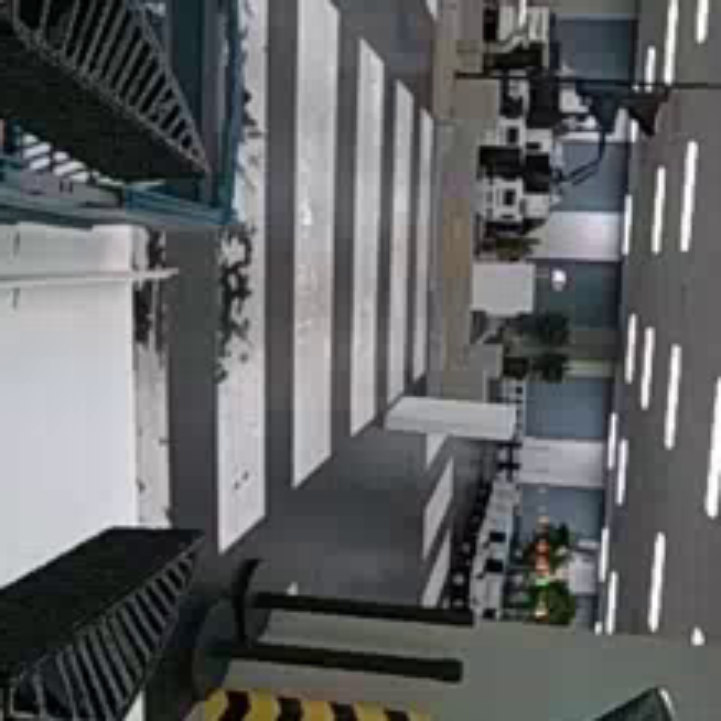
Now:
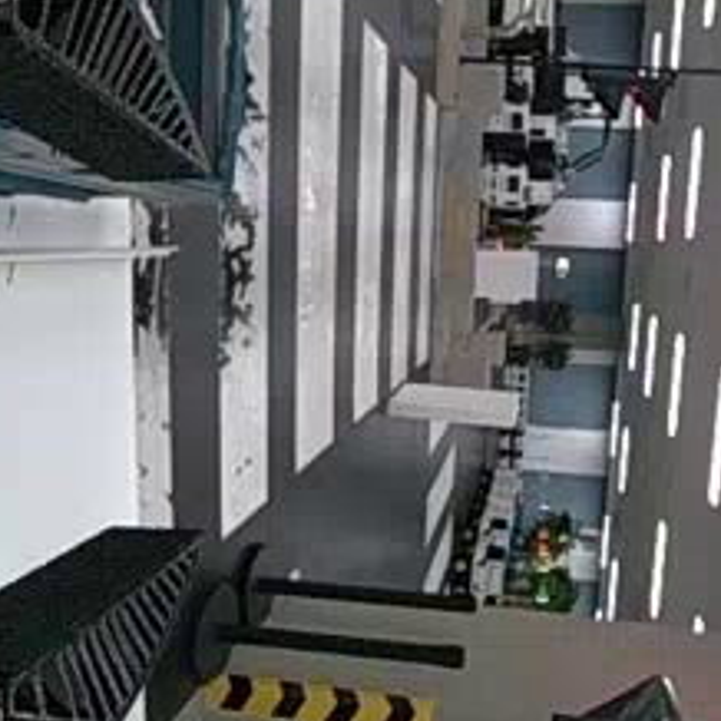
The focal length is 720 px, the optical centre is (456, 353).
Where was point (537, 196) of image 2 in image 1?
[533, 209]
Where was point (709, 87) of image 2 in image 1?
[702, 101]
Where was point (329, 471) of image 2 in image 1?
[326, 484]
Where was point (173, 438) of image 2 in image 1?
[171, 452]
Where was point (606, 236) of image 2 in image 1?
[603, 248]
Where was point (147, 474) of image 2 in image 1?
[145, 490]
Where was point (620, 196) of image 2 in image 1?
[615, 209]
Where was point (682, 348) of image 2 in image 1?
[679, 360]
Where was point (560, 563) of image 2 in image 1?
[559, 576]
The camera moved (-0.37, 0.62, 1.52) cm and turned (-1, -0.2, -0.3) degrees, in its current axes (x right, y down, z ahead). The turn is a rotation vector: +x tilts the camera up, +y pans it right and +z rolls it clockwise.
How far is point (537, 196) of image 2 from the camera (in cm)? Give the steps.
Match in image 1: (533, 209)
Lens distortion: small
Without the rotation = (533, 209) rotated by (1, 0.2, 0.3) degrees = (537, 196)
Parallax in x = 537 - 537 = 0 px, too small to triangulate
Estimated depth ≈ 970.6 cm
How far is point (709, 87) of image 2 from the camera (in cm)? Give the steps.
Match in image 1: (702, 101)
Lens distortion: small
Without the rotation = (702, 101) rotated by (1, 0.2, 0.3) degrees = (708, 88)
Parallax in x = 708 - 709 = -1 px, too small to triangulate
Estimated depth ≈ 790.5 cm
